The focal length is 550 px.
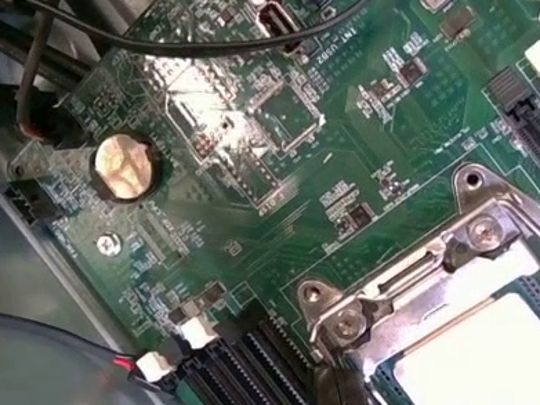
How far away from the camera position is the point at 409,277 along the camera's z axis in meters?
0.148

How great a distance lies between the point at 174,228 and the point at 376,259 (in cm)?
6.5

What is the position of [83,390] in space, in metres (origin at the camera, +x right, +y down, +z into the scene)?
(-0.056, 0.057, 0.162)

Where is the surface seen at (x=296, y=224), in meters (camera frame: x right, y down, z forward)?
(0.008, 0.007, 0.163)

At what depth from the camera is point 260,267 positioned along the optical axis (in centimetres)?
16.9

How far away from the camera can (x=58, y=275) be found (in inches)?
7.27

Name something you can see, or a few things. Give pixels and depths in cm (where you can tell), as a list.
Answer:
- round coin cell battery [124,166]: 17.2 cm
- black cable [267,42]
- cpu [492,369]: 14.4 cm
- motherboard [307,111]: 15.7 cm

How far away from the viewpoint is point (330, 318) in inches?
6.27

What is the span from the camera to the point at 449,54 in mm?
143

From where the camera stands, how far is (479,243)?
5.56 inches

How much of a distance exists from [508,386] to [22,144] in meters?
0.173

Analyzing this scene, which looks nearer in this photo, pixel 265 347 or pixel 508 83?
pixel 508 83

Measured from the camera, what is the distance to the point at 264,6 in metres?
0.142

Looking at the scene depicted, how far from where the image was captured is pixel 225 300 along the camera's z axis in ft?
0.573

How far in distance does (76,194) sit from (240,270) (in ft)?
0.204

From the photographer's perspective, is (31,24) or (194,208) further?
(31,24)

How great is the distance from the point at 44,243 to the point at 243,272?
7.1 cm

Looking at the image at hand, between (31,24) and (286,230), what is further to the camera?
(31,24)
